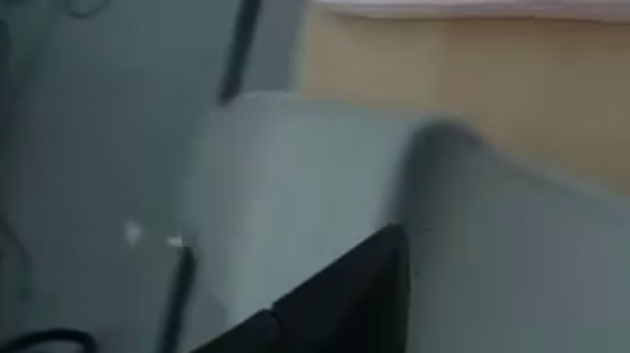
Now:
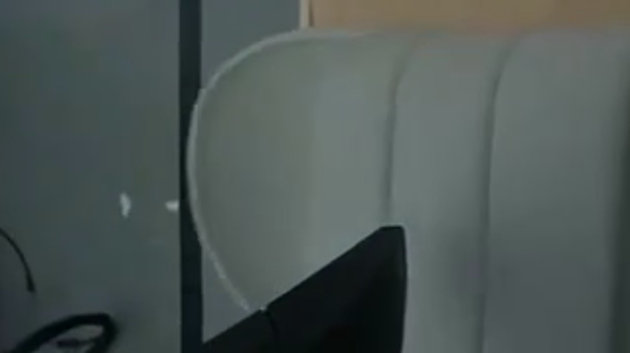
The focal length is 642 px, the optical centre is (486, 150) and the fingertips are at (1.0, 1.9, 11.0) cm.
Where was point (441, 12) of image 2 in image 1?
[372, 100]
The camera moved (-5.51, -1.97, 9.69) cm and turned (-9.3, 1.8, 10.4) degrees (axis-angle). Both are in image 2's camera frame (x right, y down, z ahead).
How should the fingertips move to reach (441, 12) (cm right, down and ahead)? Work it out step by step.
In image 1: (372, 100)
Lens distortion: small
Corrected for the turn = (372, 100) rotated by (9.3, -1.8, -10.4) degrees = (331, 17)
Disparity in x = 331 - 441 = -110 px
Pixels from centre = 331 - 486 = -155 px
Depth = (focal length × move right - pixels from centre × move ahead) / disparity = (642 × (-5.51) - (-155) × 9.69) / (-110) = (-3537.42 - (-1501.95)) / (-110) = -2035.47 / (-110) = 18.5 cm
Right of the camera = (x - centre x) × depth / focal length = (441 - 486) × 18.5 / 642 = -1.3 cm
Down from the camera = (y - centre y) × depth / focal length = (12 - 150) × 18.5 / 642 = -4.0 cm
Offset = (right, down, depth) - fingertips = (-1.3, -4.0, 18.5) - (1.0, 1.9, 11.0) = (-2.3, -5.9, 7.5) cm
If I closed now, would that point be between the fingertips? no
